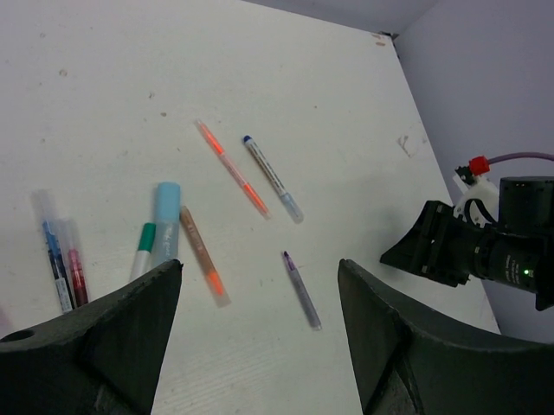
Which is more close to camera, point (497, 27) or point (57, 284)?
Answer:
point (57, 284)
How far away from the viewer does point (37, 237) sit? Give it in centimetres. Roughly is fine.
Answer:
30
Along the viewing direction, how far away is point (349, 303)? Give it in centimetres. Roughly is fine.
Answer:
13
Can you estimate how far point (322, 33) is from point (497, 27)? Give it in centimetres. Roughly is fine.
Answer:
33
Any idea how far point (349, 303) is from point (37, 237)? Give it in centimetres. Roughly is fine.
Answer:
30
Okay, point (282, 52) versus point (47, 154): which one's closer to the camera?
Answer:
point (47, 154)
